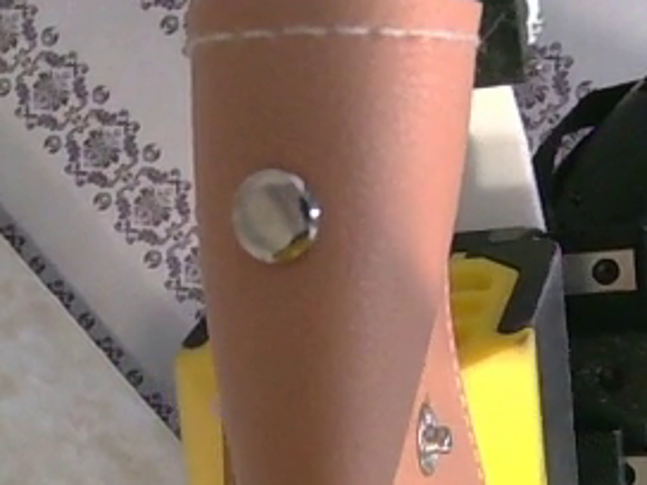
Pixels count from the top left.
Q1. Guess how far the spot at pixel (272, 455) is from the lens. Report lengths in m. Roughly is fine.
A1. 0.07 meters

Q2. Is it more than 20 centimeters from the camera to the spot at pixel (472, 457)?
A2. no

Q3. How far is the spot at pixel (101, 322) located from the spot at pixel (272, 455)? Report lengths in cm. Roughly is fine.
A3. 70 centimeters

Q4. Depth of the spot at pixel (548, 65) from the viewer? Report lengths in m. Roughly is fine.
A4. 0.66 meters

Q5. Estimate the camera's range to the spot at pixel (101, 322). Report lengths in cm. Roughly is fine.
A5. 75 centimeters

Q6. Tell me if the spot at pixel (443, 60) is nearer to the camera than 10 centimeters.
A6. yes

